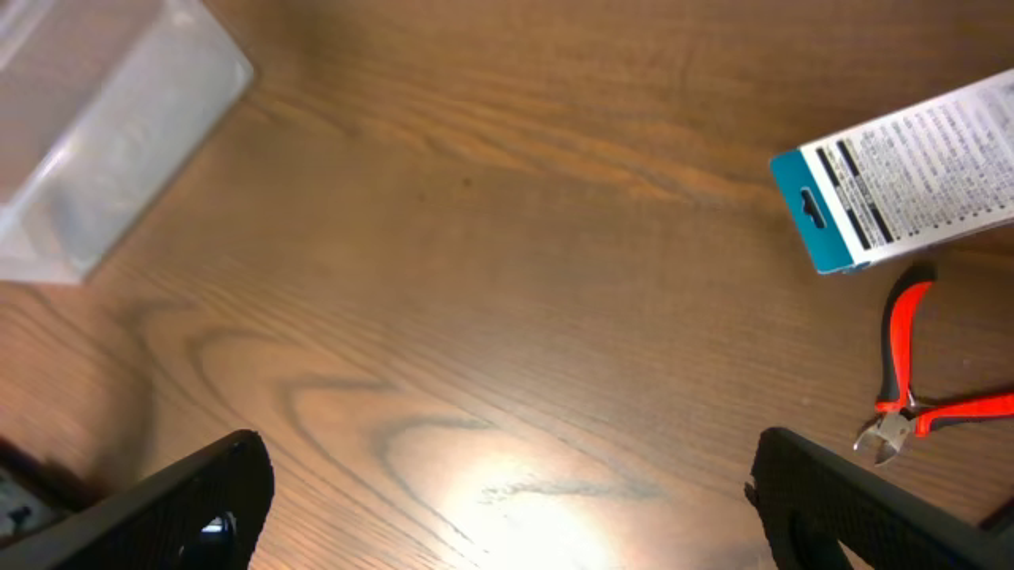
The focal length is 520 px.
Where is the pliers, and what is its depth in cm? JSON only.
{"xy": [903, 418], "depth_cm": 27.0}
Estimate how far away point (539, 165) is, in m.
0.371
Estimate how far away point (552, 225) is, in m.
0.361
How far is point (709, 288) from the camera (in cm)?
32.0
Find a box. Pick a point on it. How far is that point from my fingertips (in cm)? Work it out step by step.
Where the fingertips would meet: pixel (501, 471), depth ≈ 9.5 cm
Box: pixel (899, 184), depth ≈ 27.5 cm
Ahead = object depth - fingertip depth = 27.5 - 9.5 = 18.0 cm
Right of the fingertips ≈ 21.5 cm
Down from the fingertips ≈ -8.8 cm
Distance = √(ahead² + right² + down²) = √(18.0² + 21.5² + (-8.8)²) = 29.4 cm
